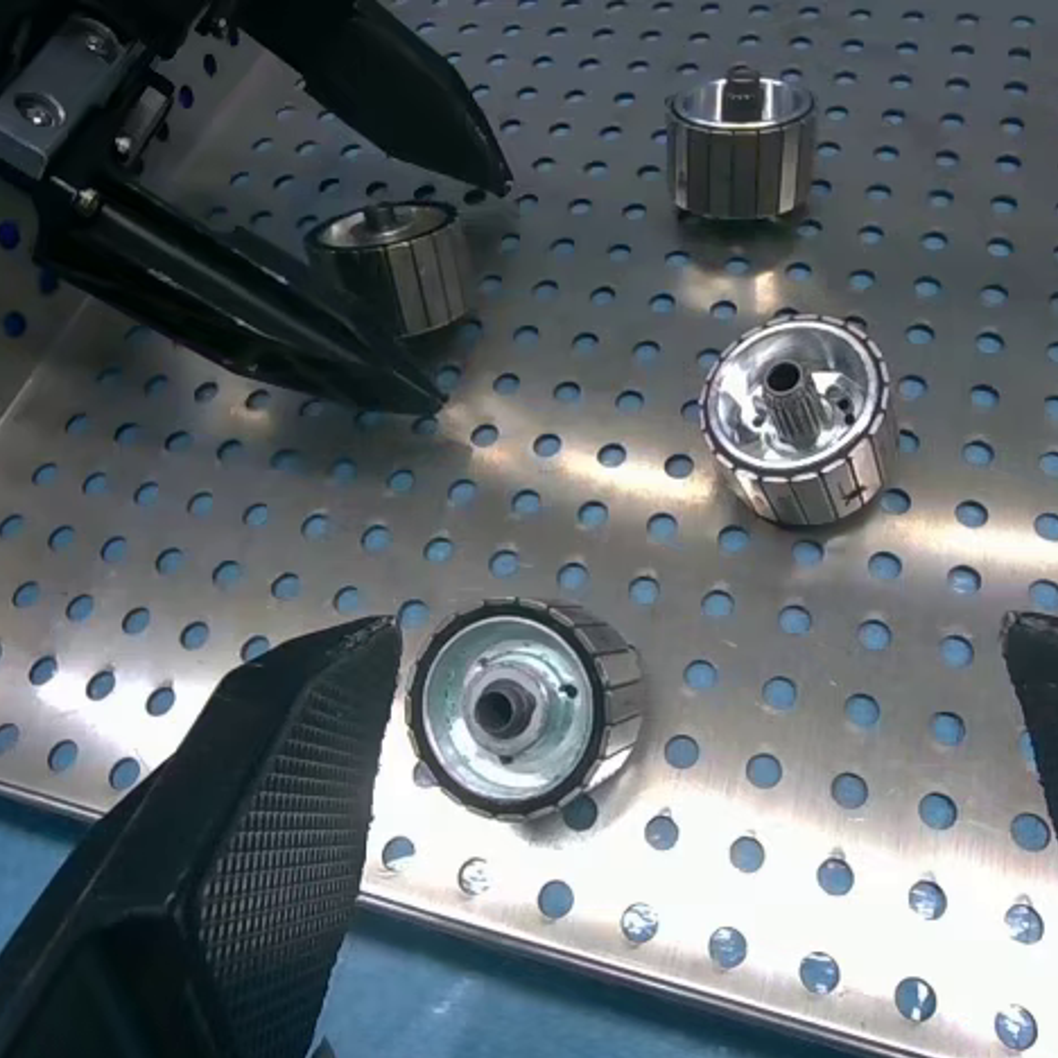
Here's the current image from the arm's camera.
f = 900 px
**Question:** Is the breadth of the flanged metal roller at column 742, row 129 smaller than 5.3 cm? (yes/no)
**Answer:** Yes.

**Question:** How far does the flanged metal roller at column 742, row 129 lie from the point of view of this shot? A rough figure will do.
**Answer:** 22 cm.

